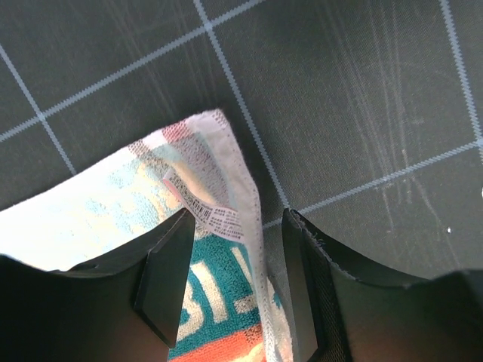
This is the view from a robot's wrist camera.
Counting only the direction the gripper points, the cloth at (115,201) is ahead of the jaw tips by two centimetres.
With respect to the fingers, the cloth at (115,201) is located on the left.
